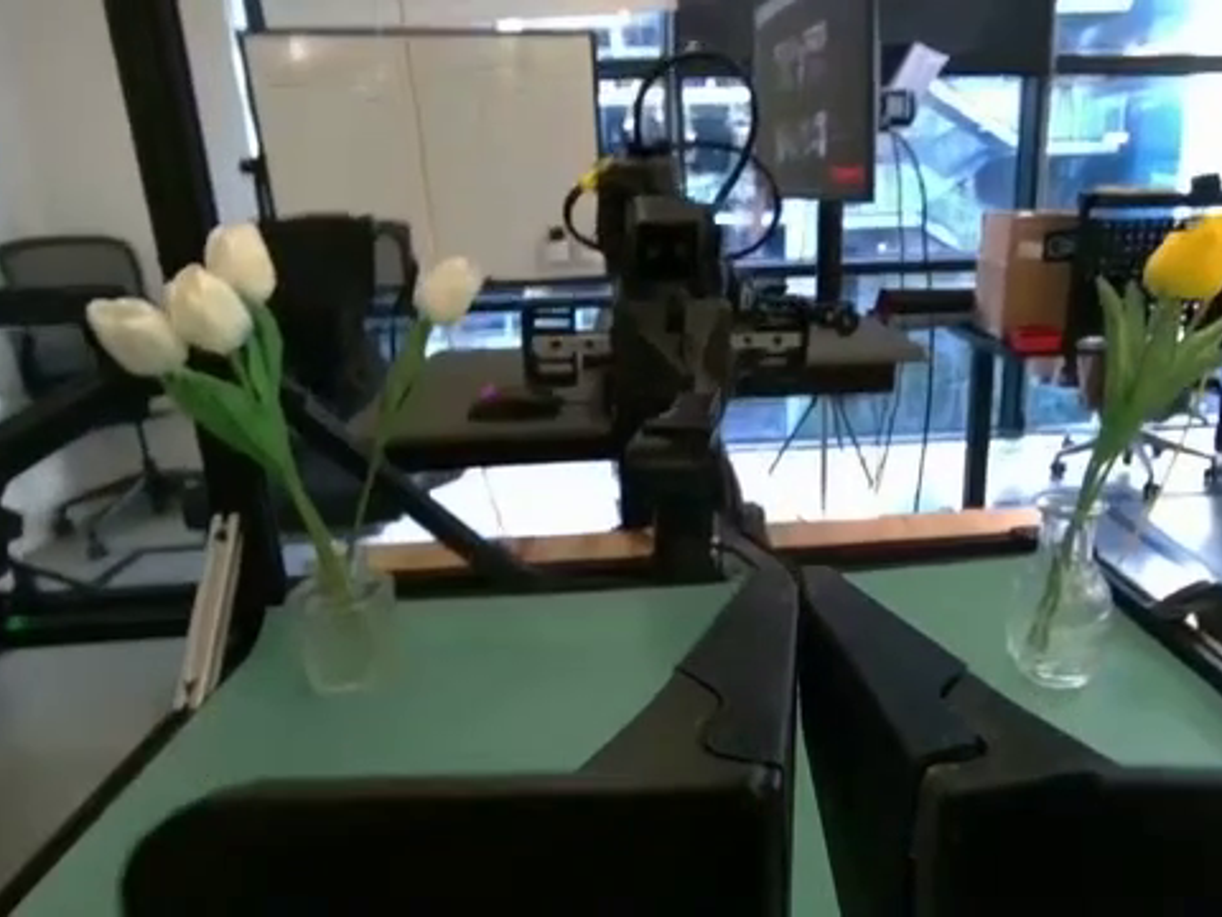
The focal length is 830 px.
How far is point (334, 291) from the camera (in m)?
2.10
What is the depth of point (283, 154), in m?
2.89
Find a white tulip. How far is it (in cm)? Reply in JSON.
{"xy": [141, 342], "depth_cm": 41.0}
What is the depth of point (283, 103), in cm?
284.5
